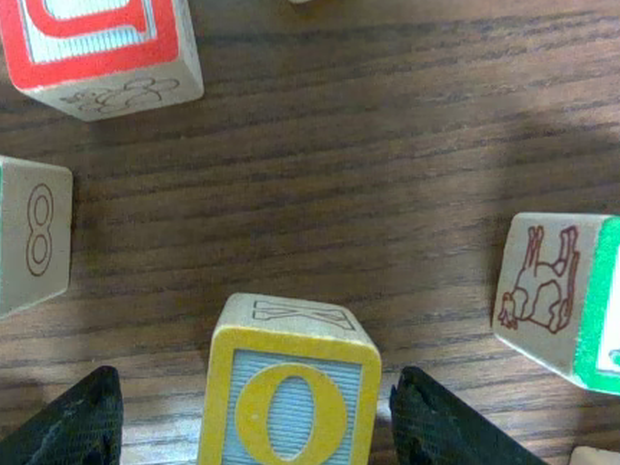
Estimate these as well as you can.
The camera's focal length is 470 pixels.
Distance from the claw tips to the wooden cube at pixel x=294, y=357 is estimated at 2.0 centimetres.
